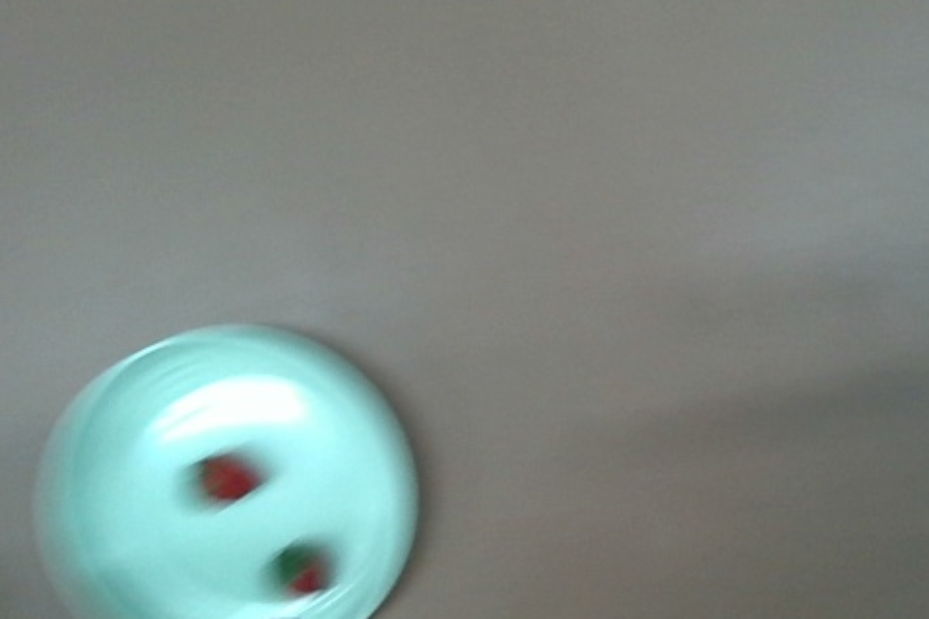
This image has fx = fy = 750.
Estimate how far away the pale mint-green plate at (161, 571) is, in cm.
45.4
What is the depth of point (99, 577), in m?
0.429
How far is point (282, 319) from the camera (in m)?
0.436
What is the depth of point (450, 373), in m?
0.443
